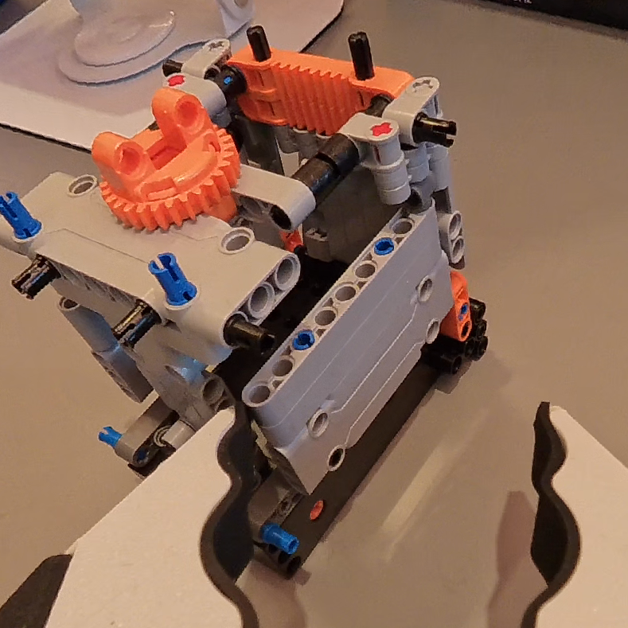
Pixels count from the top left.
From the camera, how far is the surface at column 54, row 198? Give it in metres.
0.169 metres
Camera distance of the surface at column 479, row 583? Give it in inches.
6.4 inches
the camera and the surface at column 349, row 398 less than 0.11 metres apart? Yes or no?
no
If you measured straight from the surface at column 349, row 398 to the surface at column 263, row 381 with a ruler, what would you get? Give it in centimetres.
2.6 centimetres
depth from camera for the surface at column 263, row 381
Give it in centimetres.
14.3 centimetres
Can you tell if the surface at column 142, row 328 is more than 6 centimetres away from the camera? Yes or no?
yes
